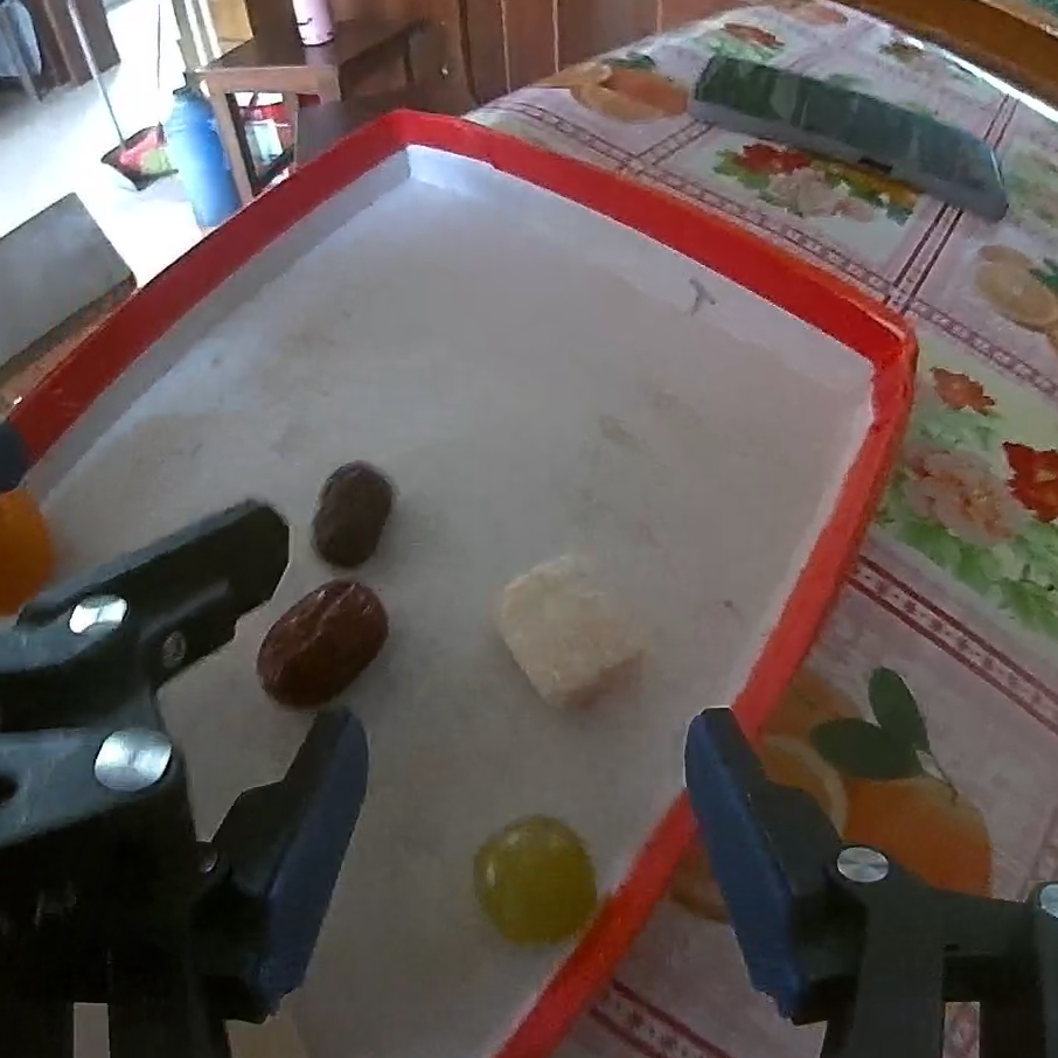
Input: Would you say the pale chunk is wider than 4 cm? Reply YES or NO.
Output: NO
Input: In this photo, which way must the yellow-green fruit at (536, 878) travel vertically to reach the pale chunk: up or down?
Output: up
